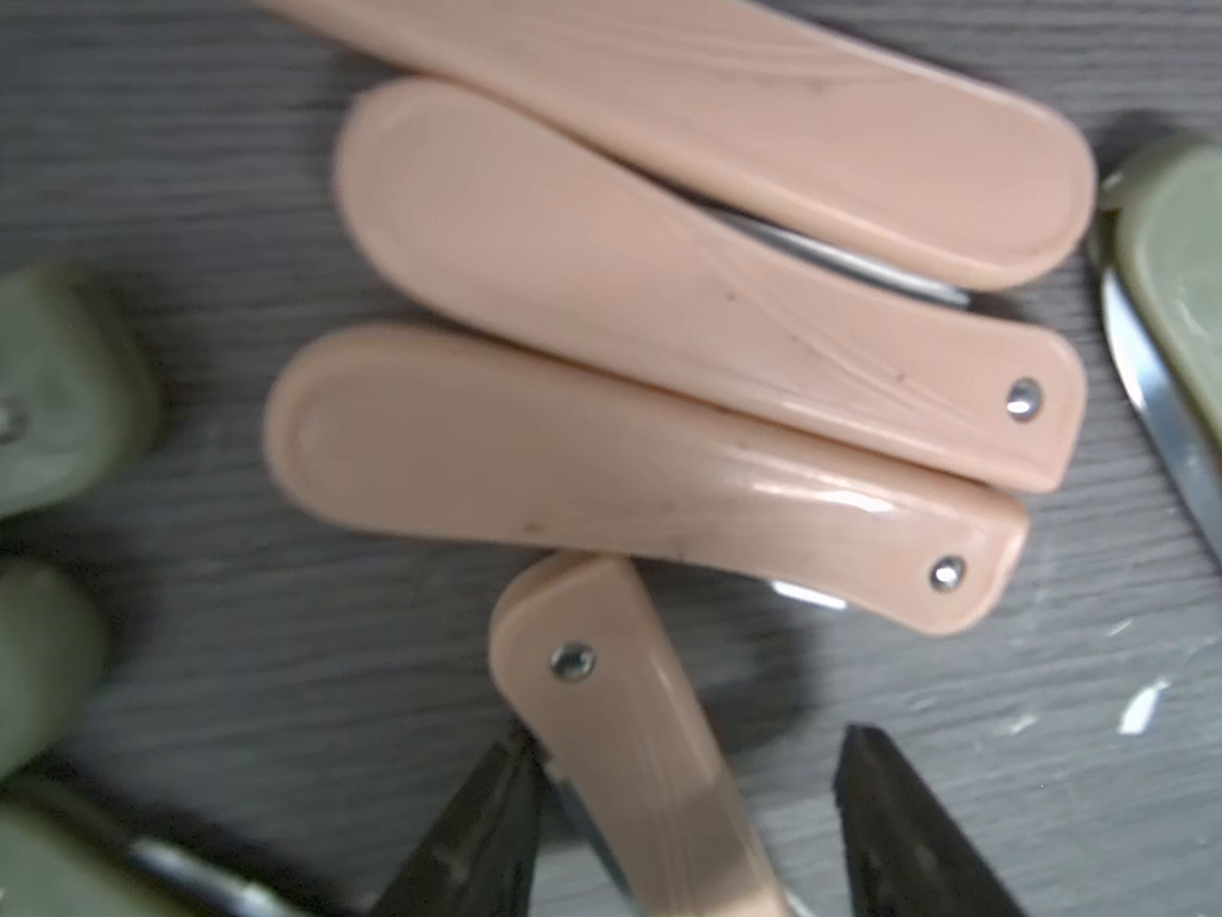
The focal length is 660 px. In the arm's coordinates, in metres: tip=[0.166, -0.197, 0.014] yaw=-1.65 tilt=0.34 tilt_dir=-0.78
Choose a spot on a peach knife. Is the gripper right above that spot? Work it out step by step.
Peach knife: at (605, 676)
Going straight down, the gripper lands at: (680, 769)
Error right in the picture ≈ -0.012 m
Error up in the picture ≈ 0.020 m
Picture right, in the arm's axes = (cos(yaw), sin(yaw)) = (cos(-1.65), sin(-1.65)) = (-0.079, -0.997)
Picture up, in the arm's axes = (-sin(yaw), cos(yaw)) = (0.997, -0.079)
Move = error right · picture right + error up · picture up = -0.012 · (-0.079, -0.997) + 0.020 · (0.997, -0.079) = (0.021, 0.010) m
Goal = tip + move = (0.166, -0.197) + (0.021, 0.010) = (0.187, -0.187) m
Distance to move = √(0.021² + 0.010²) = 0.023 m
Lined up (within 0.02 m)? 0.023 ≥ 0.02, so no
